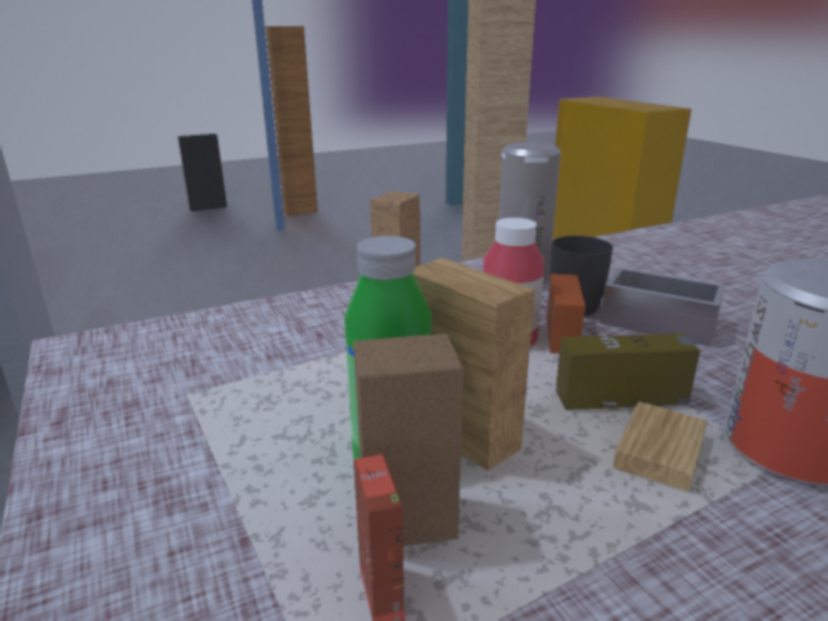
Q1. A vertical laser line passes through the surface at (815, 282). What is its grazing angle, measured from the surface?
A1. 90°

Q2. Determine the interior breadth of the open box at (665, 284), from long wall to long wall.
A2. 3.9 centimeters

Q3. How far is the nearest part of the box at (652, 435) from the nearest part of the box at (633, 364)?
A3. 1.2 centimeters

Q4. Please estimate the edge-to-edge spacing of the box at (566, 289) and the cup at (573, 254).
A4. 0.6 centimeters

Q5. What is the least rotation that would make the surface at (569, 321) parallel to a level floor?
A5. 90°

